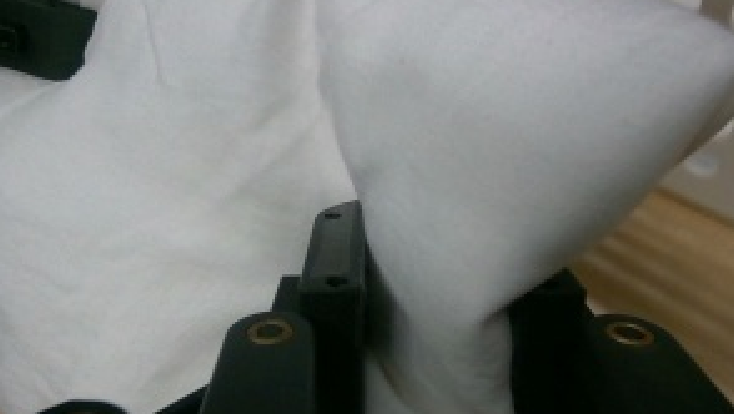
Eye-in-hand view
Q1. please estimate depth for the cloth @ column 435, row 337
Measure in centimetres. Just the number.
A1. 7.8

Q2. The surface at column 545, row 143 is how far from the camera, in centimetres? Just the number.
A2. 6.5

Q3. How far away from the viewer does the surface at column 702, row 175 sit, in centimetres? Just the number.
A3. 15.2

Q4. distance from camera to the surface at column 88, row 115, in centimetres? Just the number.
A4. 13.3

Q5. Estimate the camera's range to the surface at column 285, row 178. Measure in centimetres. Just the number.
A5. 10.1

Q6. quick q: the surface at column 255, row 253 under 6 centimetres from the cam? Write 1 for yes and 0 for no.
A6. 0

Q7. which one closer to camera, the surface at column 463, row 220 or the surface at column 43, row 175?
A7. surface at column 463, row 220

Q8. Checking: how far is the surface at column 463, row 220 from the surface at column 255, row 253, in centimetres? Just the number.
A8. 4.5

